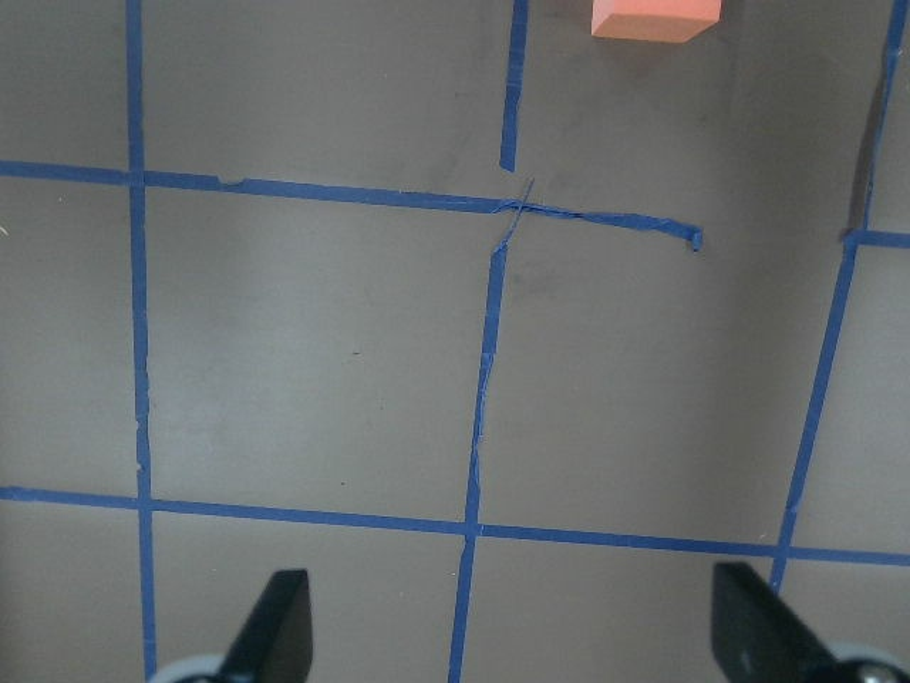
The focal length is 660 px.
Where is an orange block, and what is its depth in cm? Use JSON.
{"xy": [636, 20], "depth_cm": 37.4}
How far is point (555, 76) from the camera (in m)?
0.42
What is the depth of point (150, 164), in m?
0.43
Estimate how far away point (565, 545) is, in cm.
50.0
